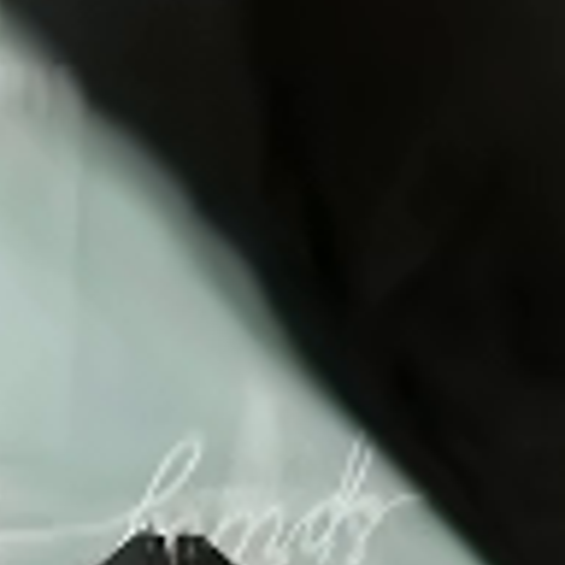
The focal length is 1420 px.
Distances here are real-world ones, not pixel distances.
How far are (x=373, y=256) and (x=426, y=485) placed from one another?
72 millimetres

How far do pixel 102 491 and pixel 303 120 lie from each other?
11.3cm

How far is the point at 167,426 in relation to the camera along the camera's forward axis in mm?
364

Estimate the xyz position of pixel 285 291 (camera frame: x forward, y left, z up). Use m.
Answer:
(0.385, -0.001, -0.002)

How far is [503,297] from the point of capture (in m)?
0.43

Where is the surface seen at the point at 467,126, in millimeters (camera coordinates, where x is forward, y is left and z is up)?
(418, -53, 45)

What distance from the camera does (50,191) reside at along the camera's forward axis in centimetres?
34.3

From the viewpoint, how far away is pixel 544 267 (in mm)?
438

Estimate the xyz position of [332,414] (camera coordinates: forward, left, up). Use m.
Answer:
(0.398, -0.014, -0.037)

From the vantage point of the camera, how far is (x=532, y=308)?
0.43 meters

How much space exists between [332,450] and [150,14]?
131 millimetres

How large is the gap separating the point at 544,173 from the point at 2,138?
17.7 centimetres

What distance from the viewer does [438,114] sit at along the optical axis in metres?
0.41

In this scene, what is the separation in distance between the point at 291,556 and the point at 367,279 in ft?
0.26

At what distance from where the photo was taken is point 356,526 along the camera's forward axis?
1.327ft

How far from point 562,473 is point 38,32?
0.22 meters

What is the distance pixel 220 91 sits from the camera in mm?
367

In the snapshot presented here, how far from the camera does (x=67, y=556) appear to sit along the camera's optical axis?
1.133ft
